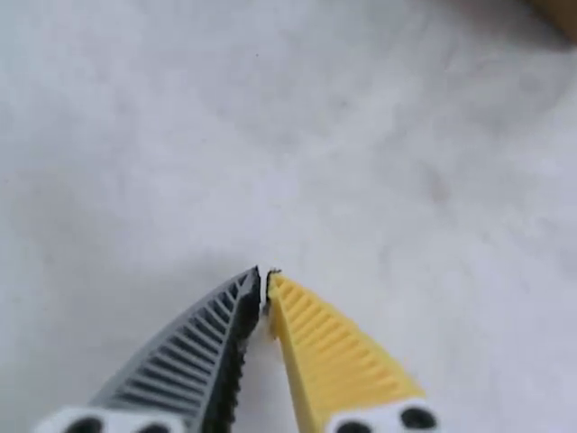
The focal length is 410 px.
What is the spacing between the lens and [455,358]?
12.8 cm

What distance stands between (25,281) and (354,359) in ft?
0.422

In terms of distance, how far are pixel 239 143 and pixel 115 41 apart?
0.223ft

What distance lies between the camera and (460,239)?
0.438ft

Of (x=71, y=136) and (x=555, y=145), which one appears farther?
(x=71, y=136)

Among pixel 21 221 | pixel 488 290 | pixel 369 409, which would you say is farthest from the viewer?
pixel 21 221

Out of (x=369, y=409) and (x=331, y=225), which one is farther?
(x=331, y=225)

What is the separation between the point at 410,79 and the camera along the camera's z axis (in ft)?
0.473

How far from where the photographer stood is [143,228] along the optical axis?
149mm

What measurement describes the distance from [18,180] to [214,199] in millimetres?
80

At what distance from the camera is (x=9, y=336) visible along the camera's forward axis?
15.0 cm

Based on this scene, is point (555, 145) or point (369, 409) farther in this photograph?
point (555, 145)

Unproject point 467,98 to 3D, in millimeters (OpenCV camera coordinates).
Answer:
(61, -41, 140)

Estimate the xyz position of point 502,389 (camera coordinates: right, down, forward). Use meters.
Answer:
(0.065, 0.052, 0.125)

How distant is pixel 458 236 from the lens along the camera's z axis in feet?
0.439

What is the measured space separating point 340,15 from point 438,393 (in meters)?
0.135

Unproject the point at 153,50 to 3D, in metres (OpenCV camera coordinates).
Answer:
(-0.053, -0.066, 0.160)

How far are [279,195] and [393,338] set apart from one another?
0.061 m

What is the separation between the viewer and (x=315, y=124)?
0.480 ft

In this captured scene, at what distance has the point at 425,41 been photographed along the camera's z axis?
5.73 inches

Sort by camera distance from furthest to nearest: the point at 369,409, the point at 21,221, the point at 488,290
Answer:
the point at 21,221
the point at 488,290
the point at 369,409

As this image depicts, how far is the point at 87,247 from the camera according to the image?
15.1 cm

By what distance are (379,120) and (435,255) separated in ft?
0.165
